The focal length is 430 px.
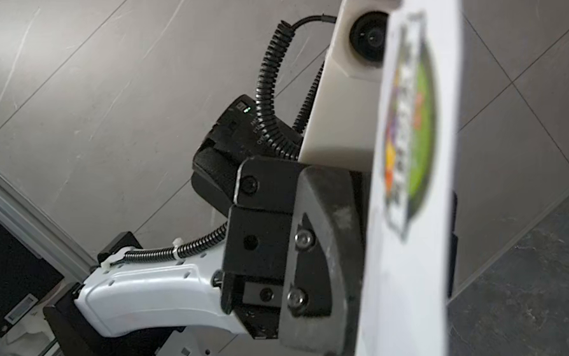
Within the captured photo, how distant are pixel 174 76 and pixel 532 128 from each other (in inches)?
23.67

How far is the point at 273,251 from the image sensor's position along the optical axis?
0.193m

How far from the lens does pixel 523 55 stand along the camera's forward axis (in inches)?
25.16

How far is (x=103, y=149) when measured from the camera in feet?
2.466

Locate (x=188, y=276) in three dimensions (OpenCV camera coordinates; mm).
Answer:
(-68, 67, 359)

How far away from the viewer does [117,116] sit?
734mm

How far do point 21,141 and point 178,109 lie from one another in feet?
0.790

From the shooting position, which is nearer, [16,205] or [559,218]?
[559,218]

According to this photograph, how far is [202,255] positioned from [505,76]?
1.835 ft

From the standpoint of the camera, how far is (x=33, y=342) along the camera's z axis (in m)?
0.897

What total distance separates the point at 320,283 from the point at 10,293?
2.909 ft

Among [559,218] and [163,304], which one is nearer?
[163,304]

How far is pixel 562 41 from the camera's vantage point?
625 mm

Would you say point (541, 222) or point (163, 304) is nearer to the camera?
point (163, 304)

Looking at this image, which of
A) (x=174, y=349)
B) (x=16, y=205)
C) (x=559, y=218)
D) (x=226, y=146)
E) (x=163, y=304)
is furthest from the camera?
(x=16, y=205)

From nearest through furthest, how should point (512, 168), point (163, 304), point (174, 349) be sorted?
point (163, 304) < point (174, 349) < point (512, 168)

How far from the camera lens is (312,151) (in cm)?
18.9

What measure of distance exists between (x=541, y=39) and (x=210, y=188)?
24.60 inches

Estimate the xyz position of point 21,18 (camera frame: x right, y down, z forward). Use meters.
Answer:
(-0.377, -0.225, 0.706)

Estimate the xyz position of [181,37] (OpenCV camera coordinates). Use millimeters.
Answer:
(-153, -205, 689)

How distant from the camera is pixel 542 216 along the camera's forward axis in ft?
2.249

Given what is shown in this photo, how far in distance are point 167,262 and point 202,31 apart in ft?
1.320

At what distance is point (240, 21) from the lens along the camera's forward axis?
67.2 centimetres
